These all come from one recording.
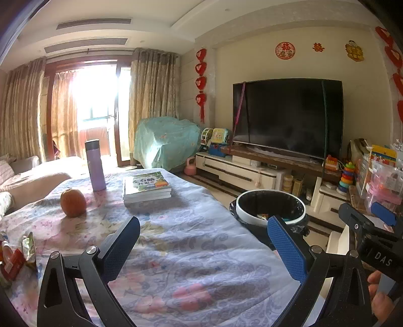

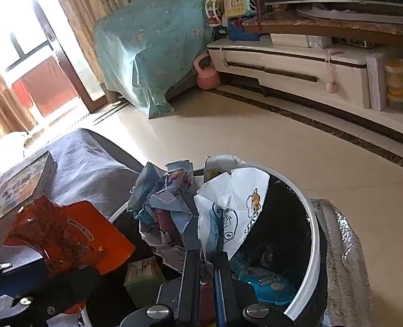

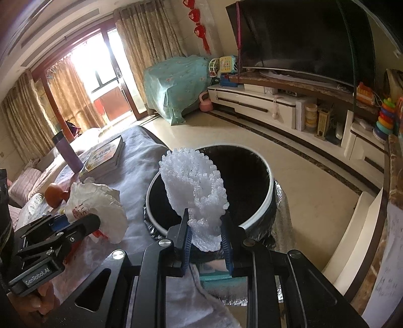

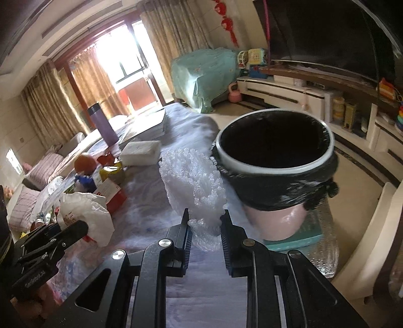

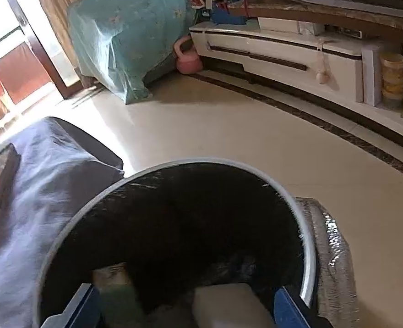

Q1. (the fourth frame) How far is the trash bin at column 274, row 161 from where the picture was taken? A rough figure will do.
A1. about 0.3 meters

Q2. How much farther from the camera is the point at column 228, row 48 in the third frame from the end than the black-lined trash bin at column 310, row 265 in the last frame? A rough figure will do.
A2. 1.2 meters

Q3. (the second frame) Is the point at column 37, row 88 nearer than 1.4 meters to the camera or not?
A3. no

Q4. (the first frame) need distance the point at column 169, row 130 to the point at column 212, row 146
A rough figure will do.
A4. about 0.7 meters

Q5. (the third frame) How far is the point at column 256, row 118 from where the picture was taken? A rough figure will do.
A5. about 1.2 meters

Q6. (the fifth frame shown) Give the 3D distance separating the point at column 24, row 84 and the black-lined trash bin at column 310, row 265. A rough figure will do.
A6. about 3.7 meters

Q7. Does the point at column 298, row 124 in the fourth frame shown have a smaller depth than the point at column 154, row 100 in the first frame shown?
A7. yes

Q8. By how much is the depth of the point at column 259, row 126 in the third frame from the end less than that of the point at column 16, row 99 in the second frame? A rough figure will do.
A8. 1.6 meters

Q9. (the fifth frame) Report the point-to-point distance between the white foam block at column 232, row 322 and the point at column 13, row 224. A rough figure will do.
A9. about 0.3 meters

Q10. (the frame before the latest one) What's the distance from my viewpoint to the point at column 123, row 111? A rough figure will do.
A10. about 3.0 meters

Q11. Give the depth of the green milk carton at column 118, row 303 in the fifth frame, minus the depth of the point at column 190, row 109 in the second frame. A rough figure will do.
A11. -1.5 meters

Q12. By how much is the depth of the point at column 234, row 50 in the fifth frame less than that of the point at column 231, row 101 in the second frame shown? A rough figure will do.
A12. 0.2 meters

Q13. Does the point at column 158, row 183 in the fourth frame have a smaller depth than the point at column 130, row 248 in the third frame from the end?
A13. no

